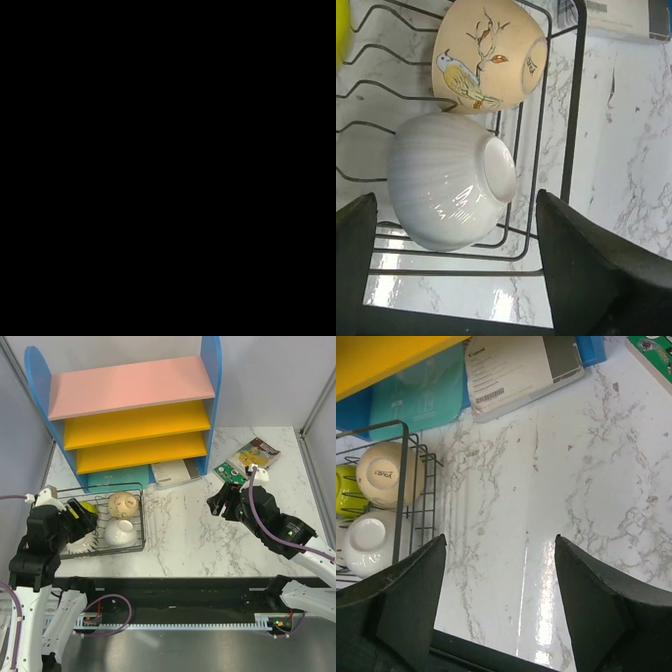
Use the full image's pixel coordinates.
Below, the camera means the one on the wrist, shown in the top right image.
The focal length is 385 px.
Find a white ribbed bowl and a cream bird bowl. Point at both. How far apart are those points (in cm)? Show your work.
White ribbed bowl: at (448, 174), depth ≈ 27.5 cm
Cream bird bowl: at (488, 48), depth ≈ 29.1 cm
Difference in the image plane ≈ 9.9 cm
Depth difference = 29.1 − 27.5 = 1.6 cm
Distance = √(difference in the image plane² + depth difference²) = √(9.9² + 1.6²) = 10.0 cm
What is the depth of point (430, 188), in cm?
27.3
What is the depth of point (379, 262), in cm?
36.6
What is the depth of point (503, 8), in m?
0.299
